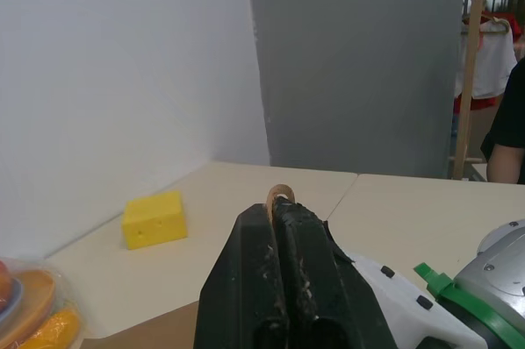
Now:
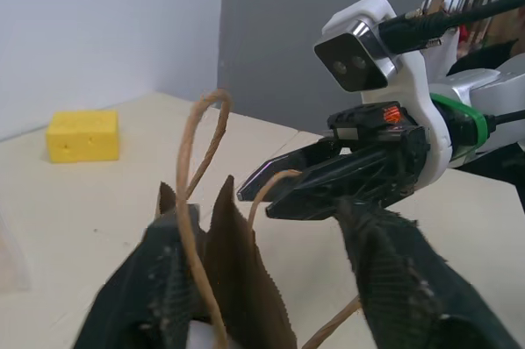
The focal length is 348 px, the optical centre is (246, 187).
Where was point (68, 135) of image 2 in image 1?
[140, 222]
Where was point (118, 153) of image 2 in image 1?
[186, 230]
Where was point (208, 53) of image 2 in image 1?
[254, 114]
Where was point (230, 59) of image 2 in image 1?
[275, 114]
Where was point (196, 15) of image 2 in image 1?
[236, 83]
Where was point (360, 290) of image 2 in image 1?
on the gripper
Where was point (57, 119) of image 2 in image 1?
[129, 208]
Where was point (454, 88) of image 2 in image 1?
moved
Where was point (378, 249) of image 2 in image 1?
on the gripper
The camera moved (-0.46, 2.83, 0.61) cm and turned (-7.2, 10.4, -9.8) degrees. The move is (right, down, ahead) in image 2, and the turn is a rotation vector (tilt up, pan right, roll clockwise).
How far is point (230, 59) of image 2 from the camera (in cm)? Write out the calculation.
In image 1: (275, 114)
Lens distortion: small
Without the rotation = (275, 114) rotated by (7.2, -10.4, 9.8) degrees = (228, 68)
Disparity in y = 68 - 59 = 9 px, too small to triangulate
Depth ≈ 99.5 cm
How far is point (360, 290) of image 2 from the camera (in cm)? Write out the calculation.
In image 1: it moves with the camera, so can't triangulate
Depth ≈ 8.6 cm
